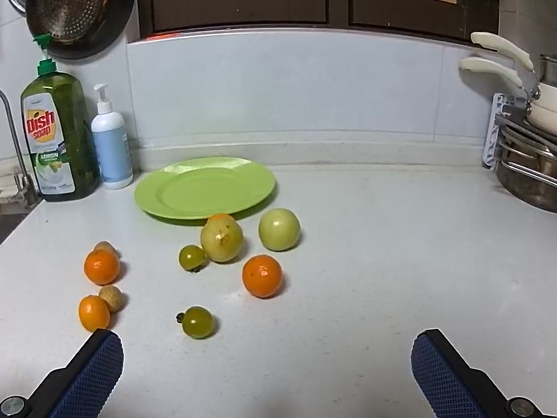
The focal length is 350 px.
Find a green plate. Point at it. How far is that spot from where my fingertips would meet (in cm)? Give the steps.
Where the fingertips would meet: pixel (269, 322), depth ≈ 12.9 cm
Green plate: pixel (206, 186), depth ≈ 56.9 cm
Forward = object depth − fingertip depth = 56.9 − 12.9 = 44.0 cm
Right of the fingertips ≈ -10.1 cm
Down from the fingertips ≈ -10.1 cm
Straight-line distance = √(forward² + right² + down²) = √(44.0² + (-10.1)² + (-10.1)²) = 46.3 cm
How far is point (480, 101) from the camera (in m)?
0.604
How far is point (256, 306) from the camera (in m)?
0.340
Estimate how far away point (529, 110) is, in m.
0.490
